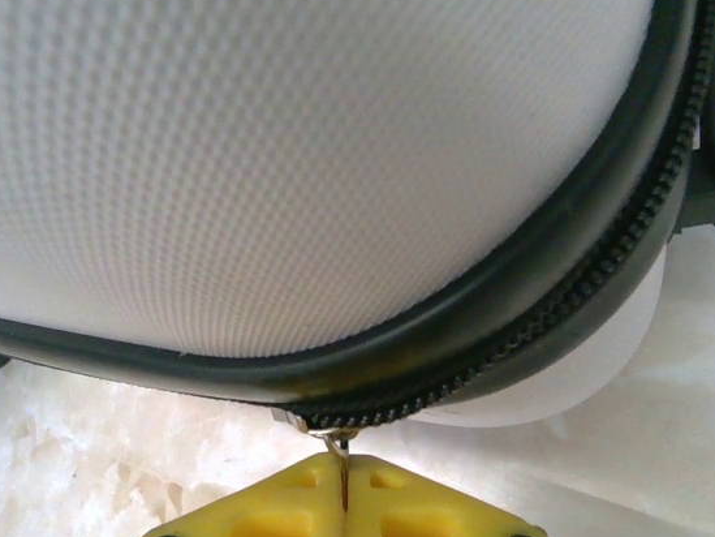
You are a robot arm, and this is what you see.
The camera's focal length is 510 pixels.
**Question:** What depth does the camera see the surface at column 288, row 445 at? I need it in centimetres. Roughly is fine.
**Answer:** approximately 20 centimetres

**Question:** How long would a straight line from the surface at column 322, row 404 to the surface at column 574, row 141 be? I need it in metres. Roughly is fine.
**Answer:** approximately 0.05 metres

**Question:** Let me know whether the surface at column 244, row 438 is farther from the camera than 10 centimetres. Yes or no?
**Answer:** yes

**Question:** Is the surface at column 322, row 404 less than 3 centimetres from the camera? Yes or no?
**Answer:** no

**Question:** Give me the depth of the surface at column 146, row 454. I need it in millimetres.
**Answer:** approximately 230 millimetres

